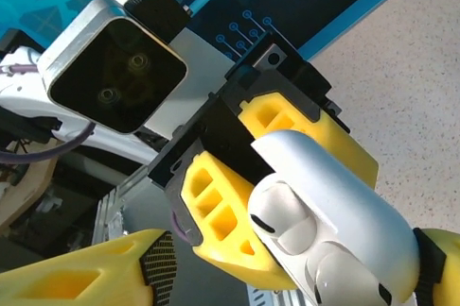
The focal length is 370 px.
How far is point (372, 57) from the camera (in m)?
0.627
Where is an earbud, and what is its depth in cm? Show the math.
Location: (276, 210)
Endpoints: (261, 192), (307, 247)
Size in the image = sqrt((307 - 261)**2 + (247 - 192)**2) = 72 px
Actual size ~ 2.1 cm
Depth = focal length * actual size / size in the image = 370 * 2.1 / 72 = 10.8 cm
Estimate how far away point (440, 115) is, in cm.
49.0
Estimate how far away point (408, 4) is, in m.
0.638
